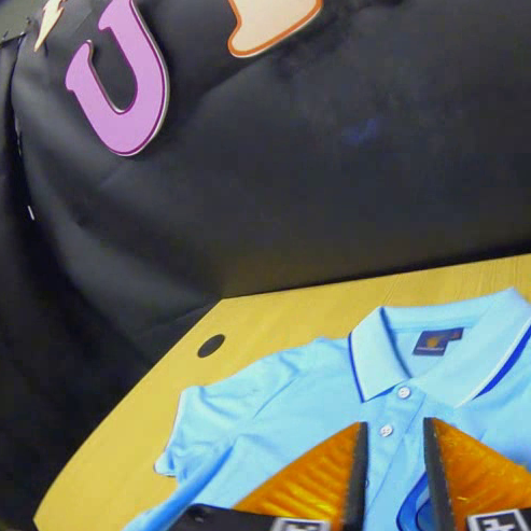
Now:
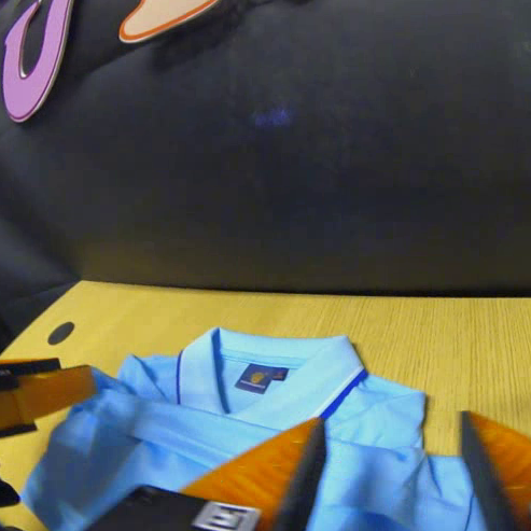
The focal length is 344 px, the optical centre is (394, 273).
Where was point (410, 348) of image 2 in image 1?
out of view
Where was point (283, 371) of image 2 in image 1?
[458, 330]
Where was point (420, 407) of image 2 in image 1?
out of view
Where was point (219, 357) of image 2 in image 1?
[390, 330]
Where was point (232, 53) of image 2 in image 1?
[342, 55]
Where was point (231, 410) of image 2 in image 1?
[412, 376]
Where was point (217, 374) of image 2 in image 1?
[392, 346]
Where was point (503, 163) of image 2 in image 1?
out of view
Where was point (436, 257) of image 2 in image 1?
out of view
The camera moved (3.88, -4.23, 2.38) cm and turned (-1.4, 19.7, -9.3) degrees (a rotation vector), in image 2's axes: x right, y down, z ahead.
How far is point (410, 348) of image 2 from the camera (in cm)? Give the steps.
In image 1: out of view, so can't triangulate
Estimated depth ~ 27.1 cm
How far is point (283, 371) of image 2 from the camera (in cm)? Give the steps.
In image 1: (458, 330)
Lens distortion: too large to triangulate
Estimated depth ~ 26.7 cm
